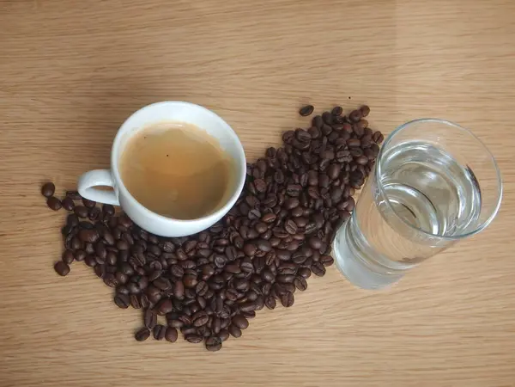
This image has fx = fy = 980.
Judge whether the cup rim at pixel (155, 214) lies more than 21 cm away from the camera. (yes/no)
Yes
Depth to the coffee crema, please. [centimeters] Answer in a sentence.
In camera coordinates, the coffee crema has a depth of 53.9 cm.
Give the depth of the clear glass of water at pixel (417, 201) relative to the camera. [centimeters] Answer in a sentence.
The depth of the clear glass of water at pixel (417, 201) is 55.0 cm.
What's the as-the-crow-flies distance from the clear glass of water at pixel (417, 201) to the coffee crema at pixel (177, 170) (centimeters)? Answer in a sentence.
The 3D distance between the clear glass of water at pixel (417, 201) and the coffee crema at pixel (177, 170) comes to 13.5 cm.
